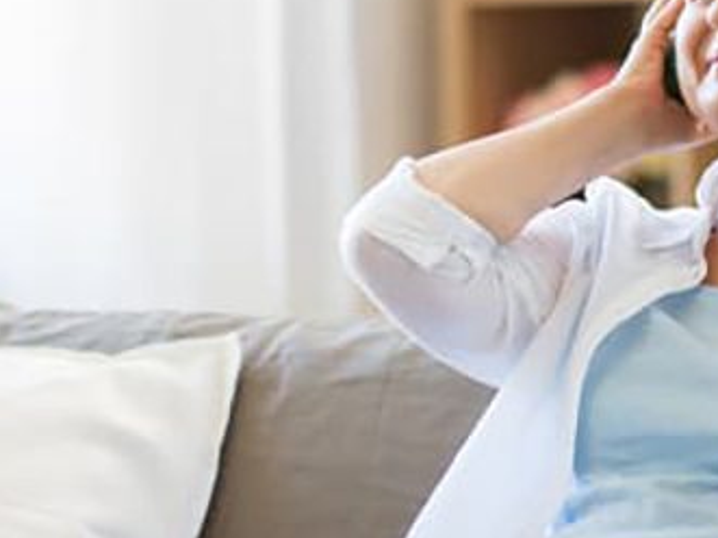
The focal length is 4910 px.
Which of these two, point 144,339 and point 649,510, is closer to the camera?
point 649,510

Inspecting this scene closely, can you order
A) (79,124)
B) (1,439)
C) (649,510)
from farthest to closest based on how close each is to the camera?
(79,124)
(1,439)
(649,510)

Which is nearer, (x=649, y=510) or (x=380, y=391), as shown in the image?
(x=649, y=510)

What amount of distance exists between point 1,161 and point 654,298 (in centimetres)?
268

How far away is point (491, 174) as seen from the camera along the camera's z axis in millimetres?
3707

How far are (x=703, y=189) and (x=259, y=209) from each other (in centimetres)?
274

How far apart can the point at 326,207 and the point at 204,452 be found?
7.87 feet

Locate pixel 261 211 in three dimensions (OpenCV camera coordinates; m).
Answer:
(-0.13, -0.07, 6.39)

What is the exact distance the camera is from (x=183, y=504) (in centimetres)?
412

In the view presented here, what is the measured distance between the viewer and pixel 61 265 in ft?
20.2

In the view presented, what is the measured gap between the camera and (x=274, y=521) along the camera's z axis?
4.11 m

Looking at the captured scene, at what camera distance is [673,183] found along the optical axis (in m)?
6.86

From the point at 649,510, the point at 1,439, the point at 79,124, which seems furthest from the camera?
the point at 79,124

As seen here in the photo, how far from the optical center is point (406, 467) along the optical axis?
4.06 metres

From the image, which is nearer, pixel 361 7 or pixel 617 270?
pixel 617 270

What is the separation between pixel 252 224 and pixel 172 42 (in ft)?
0.86

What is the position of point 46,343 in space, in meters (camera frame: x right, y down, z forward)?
(-0.28, 0.07, 4.40)

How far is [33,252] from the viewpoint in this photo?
6164 mm

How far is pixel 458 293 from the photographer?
3.67 meters

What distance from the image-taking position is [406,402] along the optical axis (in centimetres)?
410

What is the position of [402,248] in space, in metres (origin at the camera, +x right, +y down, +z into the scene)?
(0.03, -0.02, 3.66)

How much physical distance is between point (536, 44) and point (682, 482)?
383cm

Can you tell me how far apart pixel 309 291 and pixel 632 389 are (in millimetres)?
2975
